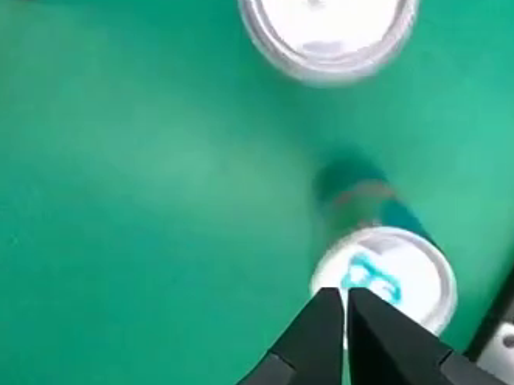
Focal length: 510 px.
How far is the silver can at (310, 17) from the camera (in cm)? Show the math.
Real span ≈ 5.9 cm
Edge pixels: (243, 17), (413, 17)
Span in pixels = 413 − 243 = 170 px
Distance = focal length × real span ÷ span in pixels = 510 × 5.9 ÷ 170 = 17.7 cm
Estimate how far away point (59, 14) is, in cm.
28.1
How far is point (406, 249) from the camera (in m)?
0.183
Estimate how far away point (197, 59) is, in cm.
28.7
